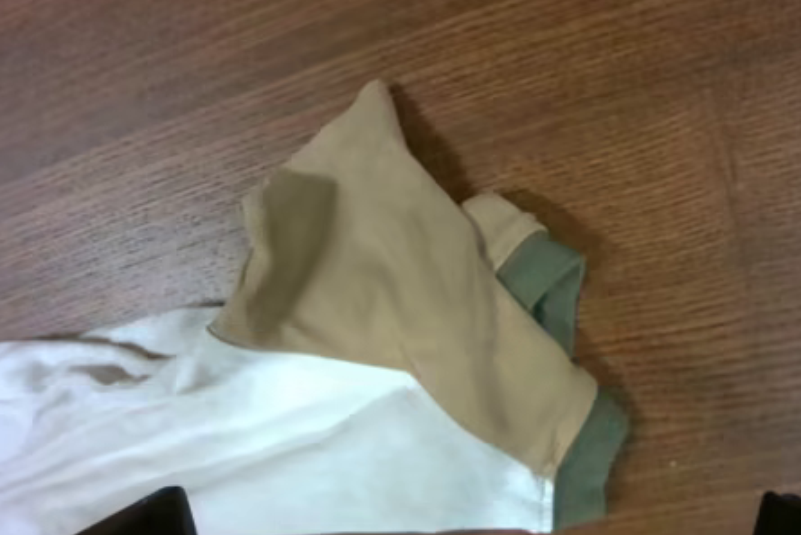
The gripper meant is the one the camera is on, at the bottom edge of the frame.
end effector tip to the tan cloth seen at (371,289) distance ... 12 cm.
